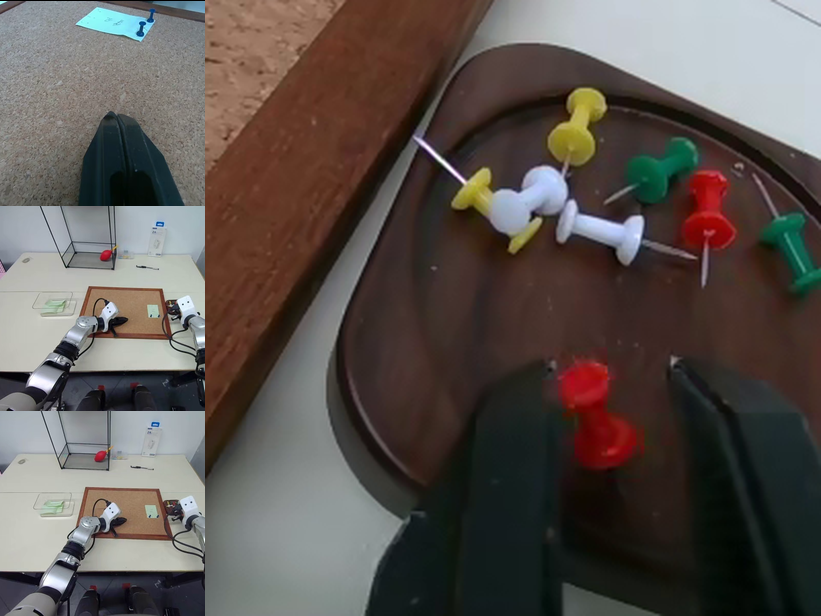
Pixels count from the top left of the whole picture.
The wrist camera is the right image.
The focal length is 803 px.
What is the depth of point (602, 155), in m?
0.139
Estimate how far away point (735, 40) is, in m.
0.184
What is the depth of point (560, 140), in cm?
13.4
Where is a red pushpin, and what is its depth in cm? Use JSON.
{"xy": [595, 409], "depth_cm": 10.9}
